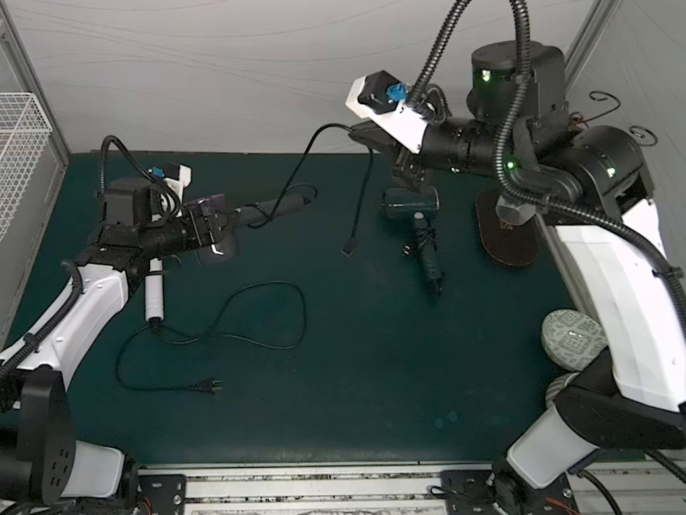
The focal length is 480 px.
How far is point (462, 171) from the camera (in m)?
0.479
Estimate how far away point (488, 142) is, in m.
0.450
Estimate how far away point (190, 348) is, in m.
0.913
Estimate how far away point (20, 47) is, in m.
1.007
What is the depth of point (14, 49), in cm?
99.3
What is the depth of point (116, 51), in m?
1.022
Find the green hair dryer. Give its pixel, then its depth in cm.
(436, 269), 99.1 cm
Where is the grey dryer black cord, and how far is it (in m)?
(439, 348), 0.917 m
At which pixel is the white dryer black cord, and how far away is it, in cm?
(215, 395), 85.6 cm
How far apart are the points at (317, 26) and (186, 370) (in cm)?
72.9
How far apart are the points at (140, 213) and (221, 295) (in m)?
0.362
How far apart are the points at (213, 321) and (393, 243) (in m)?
0.417
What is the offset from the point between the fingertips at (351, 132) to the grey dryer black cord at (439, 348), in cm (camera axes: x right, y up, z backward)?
21.8, -36.4, -33.2
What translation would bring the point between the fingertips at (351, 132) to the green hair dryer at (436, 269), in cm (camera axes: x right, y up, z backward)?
23.7, -22.4, -40.6
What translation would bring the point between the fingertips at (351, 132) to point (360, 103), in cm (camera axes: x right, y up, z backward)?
-1.0, 1.1, 12.0
